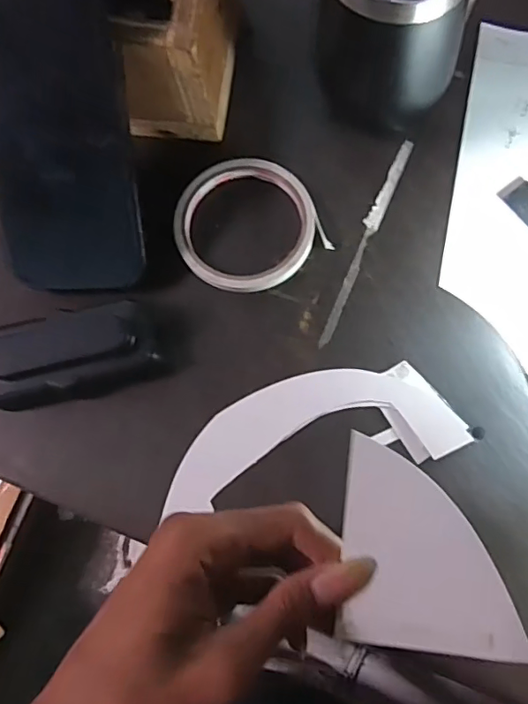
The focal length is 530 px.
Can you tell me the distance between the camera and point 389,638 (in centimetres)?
22.2

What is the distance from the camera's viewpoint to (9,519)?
1.00 metres

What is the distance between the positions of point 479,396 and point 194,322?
185 millimetres

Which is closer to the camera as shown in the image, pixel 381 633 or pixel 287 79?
pixel 381 633

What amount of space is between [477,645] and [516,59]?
388 millimetres

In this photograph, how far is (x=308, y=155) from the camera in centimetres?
37.4

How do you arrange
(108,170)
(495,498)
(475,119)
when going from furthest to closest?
(475,119) → (108,170) → (495,498)

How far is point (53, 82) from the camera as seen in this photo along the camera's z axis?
1.059 ft

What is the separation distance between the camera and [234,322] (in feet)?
1.14

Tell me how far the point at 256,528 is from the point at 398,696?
327 mm

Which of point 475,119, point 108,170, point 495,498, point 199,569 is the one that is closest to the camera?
point 199,569

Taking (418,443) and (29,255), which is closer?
(418,443)

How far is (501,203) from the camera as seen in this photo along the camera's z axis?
0.35 metres

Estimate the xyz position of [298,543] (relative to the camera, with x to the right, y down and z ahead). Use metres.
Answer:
(0.016, 0.083, 0.226)

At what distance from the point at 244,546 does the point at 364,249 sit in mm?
213

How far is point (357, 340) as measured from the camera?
33.4 cm

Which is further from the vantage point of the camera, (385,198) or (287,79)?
(287,79)

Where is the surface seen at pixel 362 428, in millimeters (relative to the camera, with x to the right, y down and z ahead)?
(61, 48, 320)

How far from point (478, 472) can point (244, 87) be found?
314 mm

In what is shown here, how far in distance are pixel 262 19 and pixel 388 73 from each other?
143 mm

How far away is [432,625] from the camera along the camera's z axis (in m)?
0.22

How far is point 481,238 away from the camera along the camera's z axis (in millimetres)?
345

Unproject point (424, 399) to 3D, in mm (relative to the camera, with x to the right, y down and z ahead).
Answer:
(99, 30, 317)
